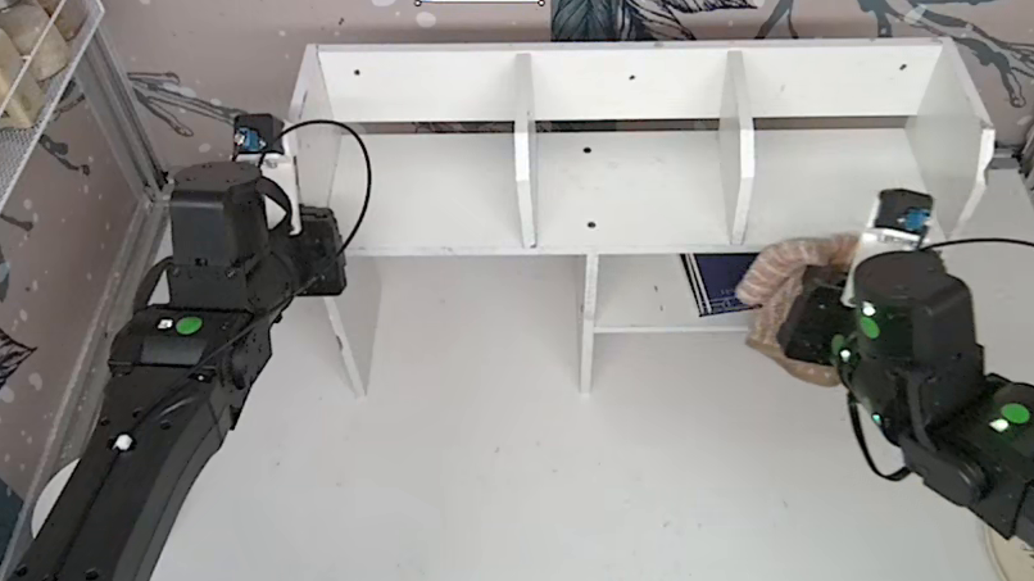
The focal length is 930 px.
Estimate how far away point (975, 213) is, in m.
0.800
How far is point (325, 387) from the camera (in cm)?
101.5
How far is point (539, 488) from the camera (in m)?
0.961
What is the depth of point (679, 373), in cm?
102.2
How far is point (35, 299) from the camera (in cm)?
100.7
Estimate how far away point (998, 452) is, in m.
0.543
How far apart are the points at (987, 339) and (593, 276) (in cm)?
50.9
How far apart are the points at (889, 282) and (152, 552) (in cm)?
45.4
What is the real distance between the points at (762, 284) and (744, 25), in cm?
45.7
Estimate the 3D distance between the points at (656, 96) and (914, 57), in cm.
23.3
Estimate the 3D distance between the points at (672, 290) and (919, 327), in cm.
39.5
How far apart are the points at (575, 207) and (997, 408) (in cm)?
41.5
